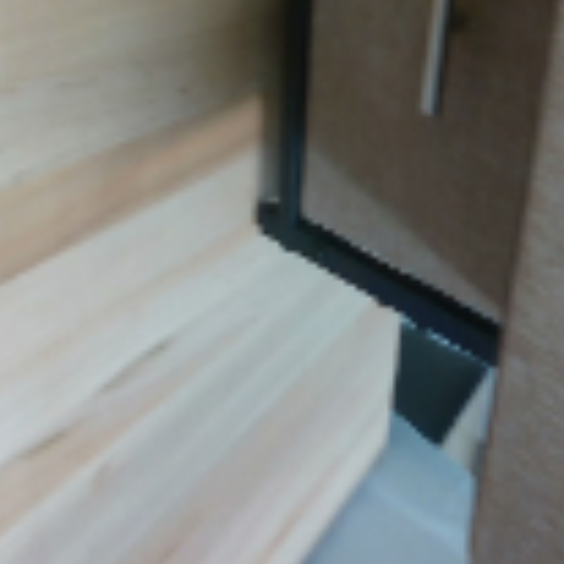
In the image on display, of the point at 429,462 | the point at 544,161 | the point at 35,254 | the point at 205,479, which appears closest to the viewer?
the point at 544,161

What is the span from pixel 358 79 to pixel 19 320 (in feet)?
0.777

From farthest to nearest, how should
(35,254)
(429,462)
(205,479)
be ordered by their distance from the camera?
1. (429,462)
2. (205,479)
3. (35,254)

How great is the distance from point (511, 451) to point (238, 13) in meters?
0.284

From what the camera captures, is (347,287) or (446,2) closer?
(446,2)

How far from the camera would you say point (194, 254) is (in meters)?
0.462

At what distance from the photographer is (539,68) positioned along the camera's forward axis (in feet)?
1.249

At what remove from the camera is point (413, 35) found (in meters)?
0.416

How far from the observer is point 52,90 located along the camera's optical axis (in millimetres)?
340

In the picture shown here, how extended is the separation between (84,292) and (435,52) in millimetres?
224

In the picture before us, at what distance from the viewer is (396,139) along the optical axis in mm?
436

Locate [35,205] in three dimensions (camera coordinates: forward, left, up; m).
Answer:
(0.347, 0.126, 0.029)

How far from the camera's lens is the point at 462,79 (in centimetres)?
40.5

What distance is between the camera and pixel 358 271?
0.470 meters

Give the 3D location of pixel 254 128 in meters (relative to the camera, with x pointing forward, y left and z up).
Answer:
(0.488, 0.020, 0.083)

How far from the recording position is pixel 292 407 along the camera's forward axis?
2.073 feet

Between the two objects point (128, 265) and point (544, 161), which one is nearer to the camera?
point (544, 161)

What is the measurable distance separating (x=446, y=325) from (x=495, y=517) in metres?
0.180

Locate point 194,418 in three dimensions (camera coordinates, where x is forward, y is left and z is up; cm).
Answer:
(50.4, 6.5, -7.6)

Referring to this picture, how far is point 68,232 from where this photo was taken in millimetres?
368

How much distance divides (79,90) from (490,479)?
24.5cm

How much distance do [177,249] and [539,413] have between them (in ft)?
0.858

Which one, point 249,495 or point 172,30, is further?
point 249,495
